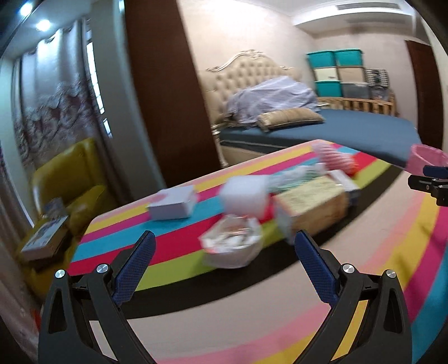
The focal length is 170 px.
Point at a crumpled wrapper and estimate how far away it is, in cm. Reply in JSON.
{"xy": [231, 245], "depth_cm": 18.2}
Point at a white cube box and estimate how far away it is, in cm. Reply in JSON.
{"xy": [174, 204], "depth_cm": 30.6}
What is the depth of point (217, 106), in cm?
182.6
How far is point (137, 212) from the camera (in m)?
0.381
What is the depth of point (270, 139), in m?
1.280
